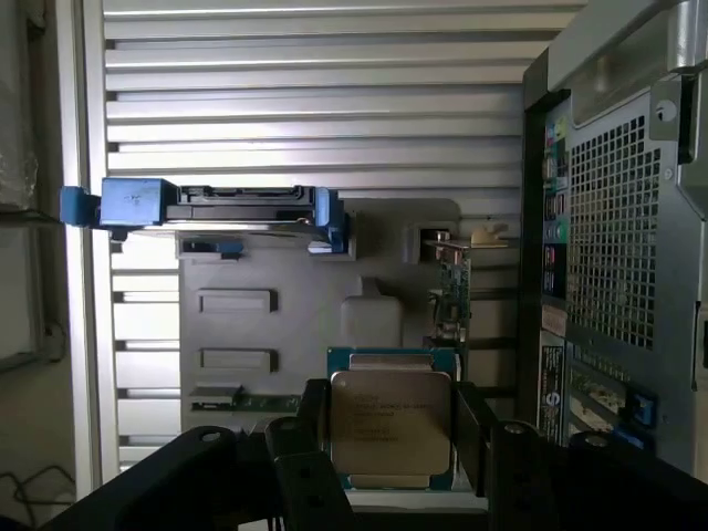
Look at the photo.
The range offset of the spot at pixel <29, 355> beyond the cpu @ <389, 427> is thirty-eight inches.
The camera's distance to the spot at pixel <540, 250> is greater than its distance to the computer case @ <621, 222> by four inches.
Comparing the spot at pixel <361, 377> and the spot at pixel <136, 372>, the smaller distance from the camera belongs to the spot at pixel <361, 377>.
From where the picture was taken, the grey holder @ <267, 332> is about thirteen inches away.
